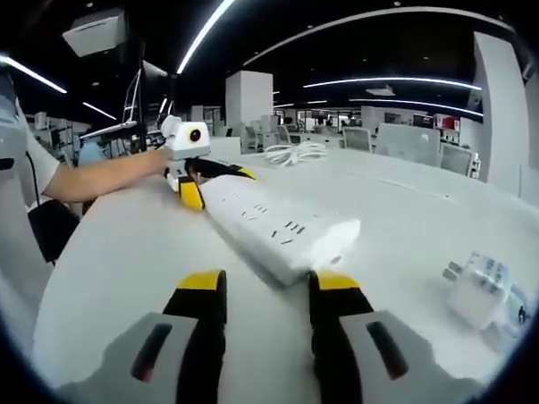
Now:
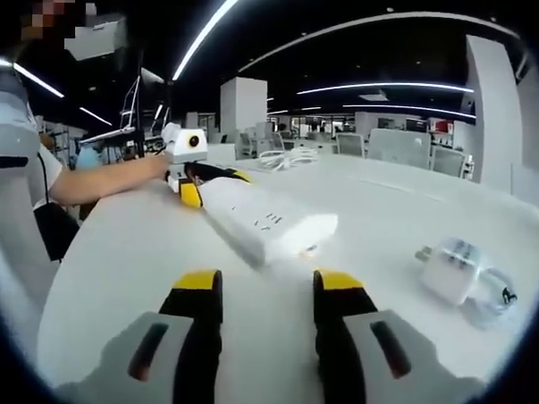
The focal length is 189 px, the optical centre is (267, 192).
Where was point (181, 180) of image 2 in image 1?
[180, 179]
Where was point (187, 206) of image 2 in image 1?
[187, 207]
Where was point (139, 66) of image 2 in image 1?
[141, 59]
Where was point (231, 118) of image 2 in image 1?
[237, 111]
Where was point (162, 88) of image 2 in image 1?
[166, 82]
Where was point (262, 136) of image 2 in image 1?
[268, 129]
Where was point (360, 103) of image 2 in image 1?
[367, 97]
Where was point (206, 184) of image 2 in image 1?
[209, 182]
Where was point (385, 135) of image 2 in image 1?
[393, 130]
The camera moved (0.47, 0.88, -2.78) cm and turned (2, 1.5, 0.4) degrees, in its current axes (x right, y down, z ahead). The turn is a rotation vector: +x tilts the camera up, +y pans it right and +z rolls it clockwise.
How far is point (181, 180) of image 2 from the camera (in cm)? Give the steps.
Match in image 1: (180, 179)
Lens distortion: too large to triangulate
Depth ~ 29.8 cm
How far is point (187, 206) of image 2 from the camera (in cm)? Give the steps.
Match in image 1: (187, 207)
Lens distortion: too large to triangulate
Depth ~ 28.8 cm
